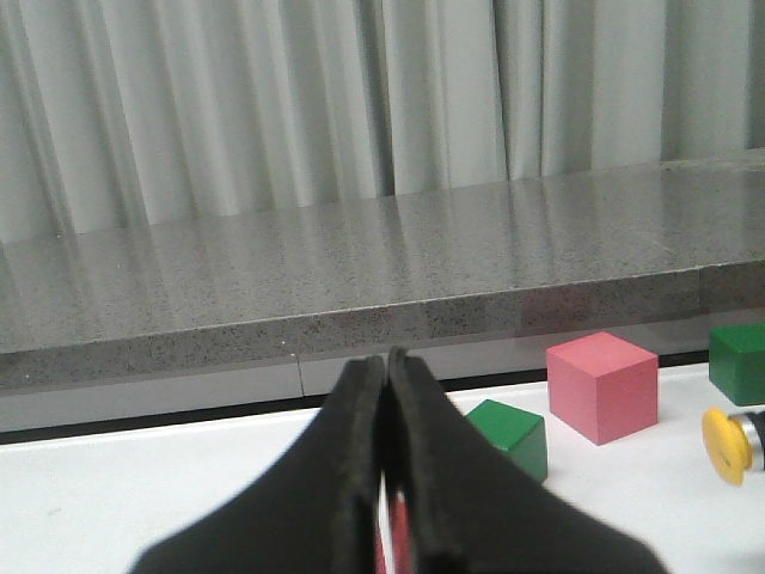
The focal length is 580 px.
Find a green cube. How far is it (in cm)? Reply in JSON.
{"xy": [514, 429], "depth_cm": 40.7}
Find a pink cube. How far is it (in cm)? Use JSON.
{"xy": [601, 376], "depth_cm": 44.4}
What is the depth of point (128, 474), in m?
0.508
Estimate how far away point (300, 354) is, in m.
0.557
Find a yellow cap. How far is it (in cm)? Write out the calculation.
Location: (729, 449)
Endpoints: (710, 409), (743, 479)
Size in the image = √((743 − 710)² + (479 − 409)²) = 77 px
Real size ≈ 3.8 cm
Distance from the camera = focal length × real size ÷ size in the image = 580 × 3.8 ÷ 77 = 28.6 cm
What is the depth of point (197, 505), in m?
0.456
